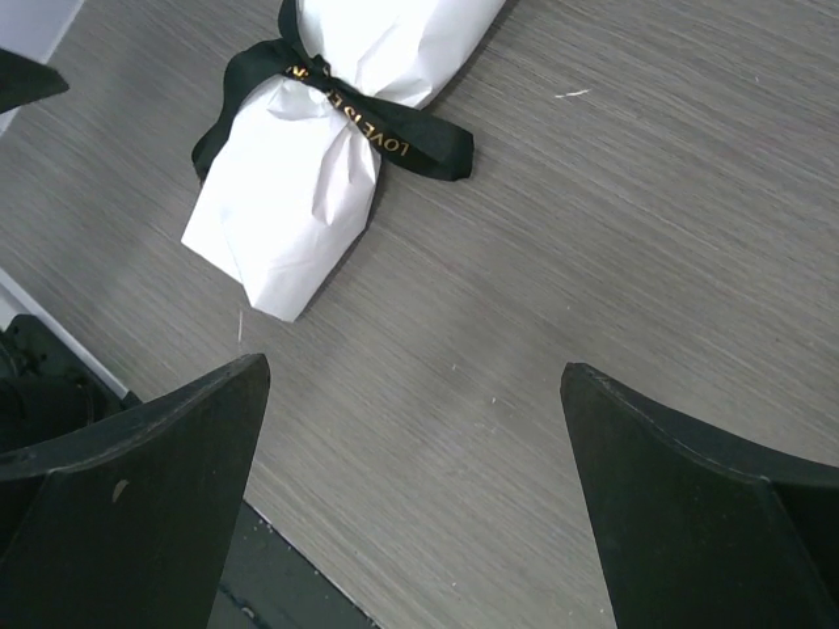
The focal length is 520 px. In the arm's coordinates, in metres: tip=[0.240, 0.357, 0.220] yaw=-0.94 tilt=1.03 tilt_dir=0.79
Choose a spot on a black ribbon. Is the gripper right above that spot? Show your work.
Black ribbon: pixel (414, 140)
Going straight down, the gripper lands at: (494, 381)
Offset right in the picture ≈ -0.044 m
Offset up in the picture ≈ 0.151 m
Picture right, in the arm's axes = (cos(yaw), sin(yaw)) = (cos(-0.94), sin(-0.94)) = (0.590, -0.808)
Picture up, in the arm's axes = (-sin(yaw), cos(yaw)) = (0.808, 0.590)
Move = offset right · picture right + offset up · picture up = -0.044 · (0.590, -0.808) + 0.151 · (0.808, 0.590) = (0.096, 0.125) m
Goal = tip + move = (0.240, 0.357) + (0.096, 0.125) = (0.336, 0.482) m
Length of the move = √(0.096² + 0.125²) = 0.158 m
Lined up (within 0.02 m)? 0.158 ≥ 0.02, so no
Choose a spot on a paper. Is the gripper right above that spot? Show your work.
Paper: pixel (286, 193)
Going straight down, the gripper lands at: (494, 381)
Offset right in the picture ≈ -0.117 m
Offset up in the picture ≈ 0.113 m
Picture right, in the arm's axes = (cos(yaw), sin(yaw)) = (cos(-0.94), sin(-0.94)) = (0.590, -0.808)
Picture up, in the arm's axes = (-sin(yaw), cos(yaw)) = (0.808, 0.590)
Move = offset right · picture right + offset up · picture up = -0.117 · (0.590, -0.808) + 0.113 · (0.808, 0.590) = (0.022, 0.161) m
Goal = tip + move = (0.240, 0.357) + (0.022, 0.161) = (0.262, 0.518) m
Length of the move = √(0.022² + 0.161²) = 0.162 m
Lined up (within 0.02 m)? 0.162 ≥ 0.02, so no
